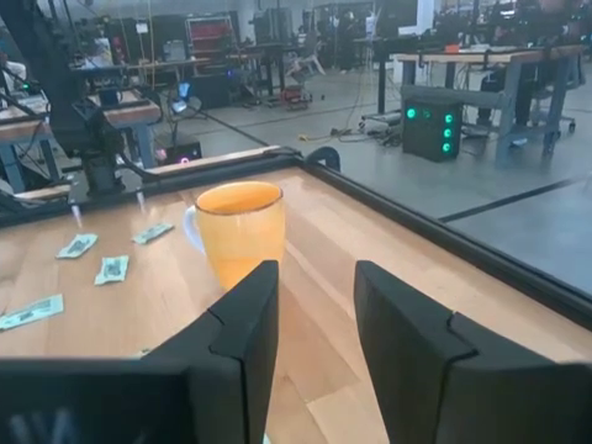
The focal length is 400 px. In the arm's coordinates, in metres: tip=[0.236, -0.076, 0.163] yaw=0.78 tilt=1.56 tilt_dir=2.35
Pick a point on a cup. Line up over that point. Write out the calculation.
Cup: pixel (233, 221)
Going straight down, the gripper lands: below the image
Error right in the image ~ -0.059 m
Error up in the image ~ 0.244 m
Image right, in the arm's axes = (cos(yaw), sin(yaw)) = (cos(0.78), sin(0.78)) = (0.711, 0.703)
Image up, in the arm's axes = (-sin(yaw), cos(yaw)) = (-0.703, 0.711)
Move = error right * image right + error up * image up = -0.059 * (0.711, 0.703) + 0.244 * (-0.703, 0.711) = (-0.213, 0.132) m
New position = tip + move = (0.236, -0.076) + (-0.213, 0.132) = (0.023, 0.056) m
Distance to move = sqrt((-0.213)**2 + 0.132**2) = 0.251 m
Lined up already (within 0.02 m)? 0.251 >= 0.02, so no
